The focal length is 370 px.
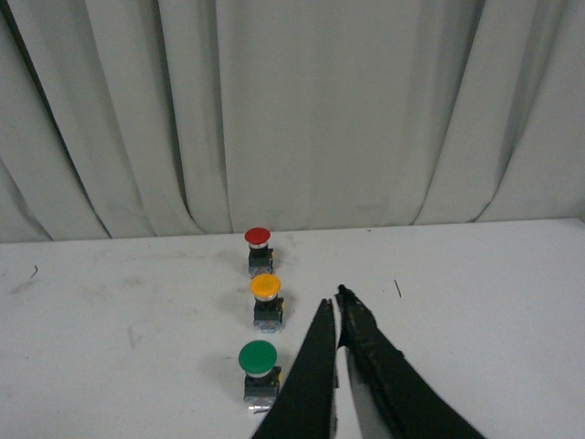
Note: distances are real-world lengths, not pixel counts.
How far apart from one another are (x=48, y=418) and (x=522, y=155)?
72.5cm

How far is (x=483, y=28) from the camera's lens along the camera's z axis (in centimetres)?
45.8

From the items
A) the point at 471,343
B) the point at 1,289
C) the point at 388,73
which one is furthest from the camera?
the point at 1,289

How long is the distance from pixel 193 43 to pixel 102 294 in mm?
385

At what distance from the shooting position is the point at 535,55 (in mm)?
495

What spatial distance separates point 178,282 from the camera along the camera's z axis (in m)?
0.567

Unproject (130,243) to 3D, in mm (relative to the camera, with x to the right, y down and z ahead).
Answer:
(-297, 36, 661)

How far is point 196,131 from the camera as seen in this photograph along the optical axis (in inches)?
20.95

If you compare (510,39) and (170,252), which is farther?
(170,252)

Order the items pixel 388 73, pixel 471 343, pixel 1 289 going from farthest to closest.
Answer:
pixel 1 289 > pixel 388 73 > pixel 471 343

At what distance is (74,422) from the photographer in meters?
0.385

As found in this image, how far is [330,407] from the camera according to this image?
6.1 cm

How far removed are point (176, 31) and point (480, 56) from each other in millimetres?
395

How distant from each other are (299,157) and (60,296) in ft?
1.384

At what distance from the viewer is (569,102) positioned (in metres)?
0.522

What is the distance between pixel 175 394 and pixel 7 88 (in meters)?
0.461

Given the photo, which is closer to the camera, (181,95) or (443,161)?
(181,95)

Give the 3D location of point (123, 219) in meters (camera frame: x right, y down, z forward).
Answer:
(-0.300, -0.007, 0.641)

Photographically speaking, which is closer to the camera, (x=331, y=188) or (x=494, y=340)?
(x=494, y=340)

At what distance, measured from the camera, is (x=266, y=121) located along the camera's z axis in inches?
20.79

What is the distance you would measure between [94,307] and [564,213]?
81.7 centimetres

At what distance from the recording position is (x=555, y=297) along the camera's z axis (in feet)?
1.687

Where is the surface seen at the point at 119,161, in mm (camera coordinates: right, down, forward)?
(-272, -98, 566)
